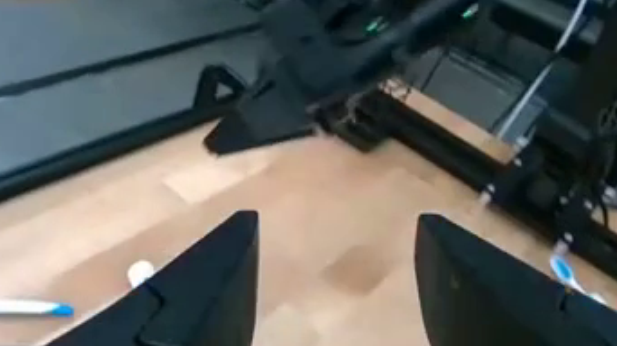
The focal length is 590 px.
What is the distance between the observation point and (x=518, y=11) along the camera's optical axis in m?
1.11

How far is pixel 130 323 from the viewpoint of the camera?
64 millimetres

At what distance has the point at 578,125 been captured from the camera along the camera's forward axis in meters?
0.68

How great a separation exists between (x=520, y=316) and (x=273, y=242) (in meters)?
0.53

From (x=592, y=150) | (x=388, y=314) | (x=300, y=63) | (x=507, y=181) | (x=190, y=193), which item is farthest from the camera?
(x=507, y=181)

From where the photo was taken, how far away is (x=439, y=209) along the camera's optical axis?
73.3 centimetres

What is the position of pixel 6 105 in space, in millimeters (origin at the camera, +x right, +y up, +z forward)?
(-1037, 232, 1934)

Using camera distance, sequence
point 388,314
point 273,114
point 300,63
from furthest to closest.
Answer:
point 388,314, point 273,114, point 300,63

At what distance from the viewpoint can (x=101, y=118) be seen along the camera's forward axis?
204.2 cm

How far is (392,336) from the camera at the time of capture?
0.55 m

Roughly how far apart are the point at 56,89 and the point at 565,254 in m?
1.89

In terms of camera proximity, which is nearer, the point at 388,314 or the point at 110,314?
the point at 110,314

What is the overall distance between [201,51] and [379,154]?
2035mm

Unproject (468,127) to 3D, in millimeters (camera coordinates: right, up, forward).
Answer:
(252, 74, 937)

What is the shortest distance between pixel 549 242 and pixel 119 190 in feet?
1.71

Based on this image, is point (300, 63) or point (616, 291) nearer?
point (300, 63)

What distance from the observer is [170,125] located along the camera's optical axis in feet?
2.21

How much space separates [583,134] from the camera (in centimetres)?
67.7

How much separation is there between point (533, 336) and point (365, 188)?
0.65 metres

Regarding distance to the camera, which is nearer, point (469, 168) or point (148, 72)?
point (469, 168)

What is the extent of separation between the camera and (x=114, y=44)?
247.0 cm

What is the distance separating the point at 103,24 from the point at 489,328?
2.77 m

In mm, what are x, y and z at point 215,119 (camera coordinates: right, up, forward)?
(-119, 68, 735)
